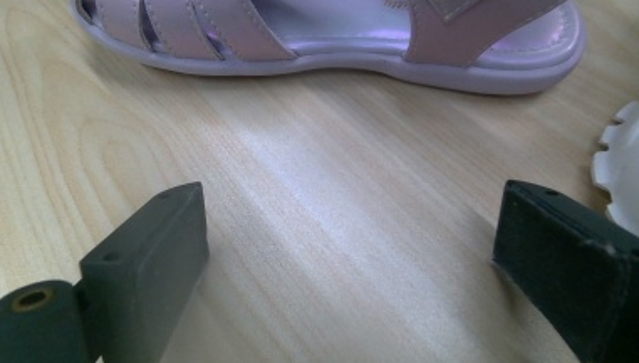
Say the depth of the point at column 530, row 94. I need it in cm. No need to be exact.
13 cm.
Based on this photo, what's the distance between the point at column 562, row 214 and the point at column 238, row 110, in cm? No need to be exact.
10 cm.
distance from camera to the point at column 562, row 214, in cm? No need to be exact.
7 cm.
From where this photo was taken, how far away is the point at column 72, row 224, in cm? No need to be exact.
11 cm.
